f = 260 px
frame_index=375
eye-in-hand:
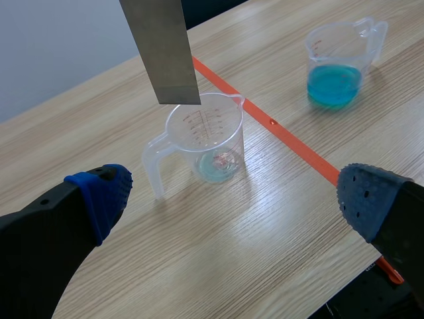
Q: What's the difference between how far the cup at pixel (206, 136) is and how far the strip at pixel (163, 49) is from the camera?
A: 9 inches
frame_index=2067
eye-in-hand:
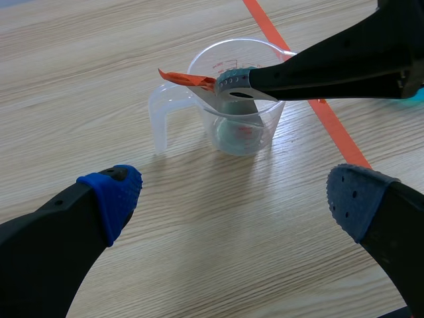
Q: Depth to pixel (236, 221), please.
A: 10 inches
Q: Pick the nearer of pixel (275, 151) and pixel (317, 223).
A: pixel (317, 223)
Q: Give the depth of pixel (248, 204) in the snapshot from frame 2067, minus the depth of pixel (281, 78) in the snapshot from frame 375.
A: -8 inches
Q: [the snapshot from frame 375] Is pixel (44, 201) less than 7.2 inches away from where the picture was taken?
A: yes
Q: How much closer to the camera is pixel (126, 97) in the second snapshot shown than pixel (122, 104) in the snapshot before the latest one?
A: 6 inches
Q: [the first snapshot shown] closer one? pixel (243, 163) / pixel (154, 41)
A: pixel (154, 41)
